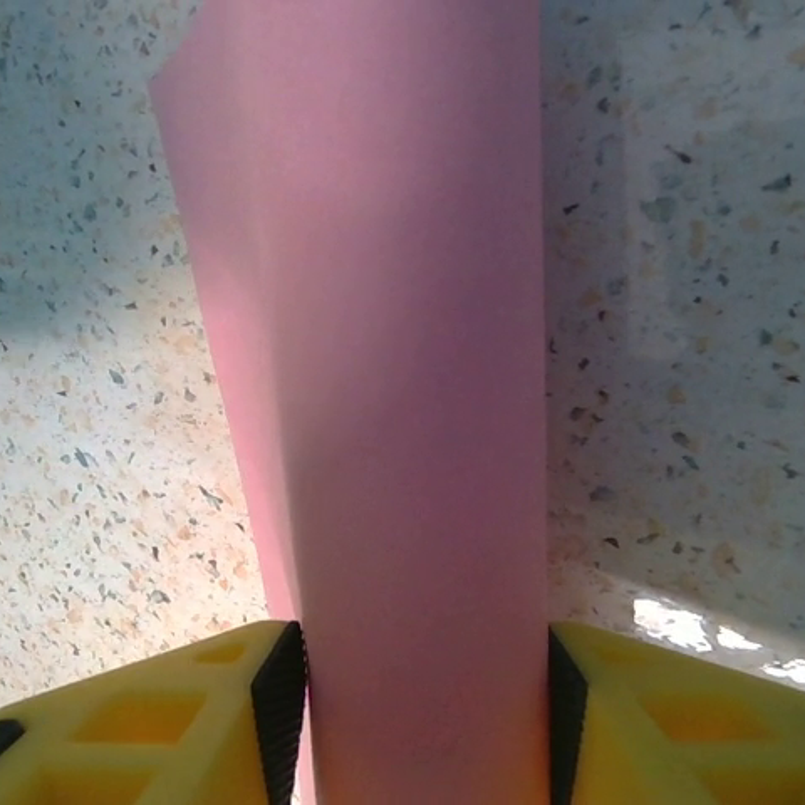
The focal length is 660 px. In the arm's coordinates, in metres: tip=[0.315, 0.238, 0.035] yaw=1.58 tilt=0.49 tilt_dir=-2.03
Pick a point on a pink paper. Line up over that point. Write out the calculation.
Pink paper: at (349, 138)
Spot straight below the gripper: (416, 653)
Offset right in the image ≈ 0.001 m
Offset up in the image ≈ 0.067 m
Image right, in the arm's axes = (cos(yaw), sin(yaw)) = (cos(1.58), sin(1.58)) = (-0.009, 1.000)
Image up, in the arm's axes = (-sin(yaw), cos(yaw)) = (-1.000, -0.009)
Move = offset right × image right + offset up × image up = 0.001 × (-0.009, 1.000) + 0.067 × (-1.000, -0.009) = (-0.067, 0.000) m
New position = tip + move = (0.315, 0.238) + (-0.067, 0.000) = (0.248, 0.238) m
Distance to move = √((-0.067)² + 0.000²) = 0.067 m
Lined up before moving (within 0.02 m)? 0.067 ≥ 0.02, so no
